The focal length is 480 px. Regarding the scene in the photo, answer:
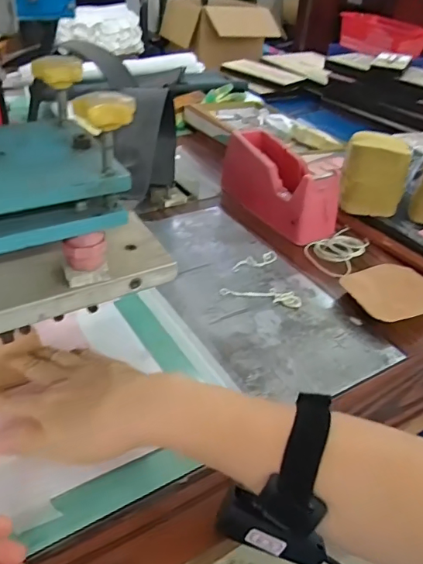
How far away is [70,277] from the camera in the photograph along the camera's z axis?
0.363 m

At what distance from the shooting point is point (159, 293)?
527 millimetres

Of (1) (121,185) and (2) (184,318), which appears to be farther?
(2) (184,318)

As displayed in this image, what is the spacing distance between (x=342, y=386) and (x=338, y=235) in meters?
0.271

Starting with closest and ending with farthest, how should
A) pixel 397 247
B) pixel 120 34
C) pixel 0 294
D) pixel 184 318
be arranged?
pixel 0 294 → pixel 184 318 → pixel 397 247 → pixel 120 34

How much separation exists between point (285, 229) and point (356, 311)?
164 millimetres

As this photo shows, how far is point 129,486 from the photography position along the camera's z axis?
1.161 feet

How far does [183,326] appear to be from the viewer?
494 mm

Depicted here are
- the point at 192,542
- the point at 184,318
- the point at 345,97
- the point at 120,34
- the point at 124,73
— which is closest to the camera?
the point at 192,542

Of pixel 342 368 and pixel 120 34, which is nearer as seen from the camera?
pixel 342 368

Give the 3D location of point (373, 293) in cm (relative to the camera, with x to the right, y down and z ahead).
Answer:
(17.3, 1.2, 51.5)

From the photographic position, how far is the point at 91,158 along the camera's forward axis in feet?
1.135

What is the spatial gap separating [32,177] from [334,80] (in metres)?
0.943

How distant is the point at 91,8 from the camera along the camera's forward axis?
2.089 metres

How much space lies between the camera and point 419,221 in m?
0.658

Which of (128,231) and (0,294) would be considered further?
(128,231)

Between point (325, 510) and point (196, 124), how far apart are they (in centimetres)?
79.3

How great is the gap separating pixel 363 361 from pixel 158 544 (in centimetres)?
26.6

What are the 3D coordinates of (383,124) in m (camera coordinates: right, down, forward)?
(0.370, -0.339, 1.028)

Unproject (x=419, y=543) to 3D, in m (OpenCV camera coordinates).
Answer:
(0.114, 0.143, 0.268)

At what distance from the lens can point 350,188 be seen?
26.40 inches

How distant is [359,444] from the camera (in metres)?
0.287

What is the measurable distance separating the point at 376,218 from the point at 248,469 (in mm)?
479
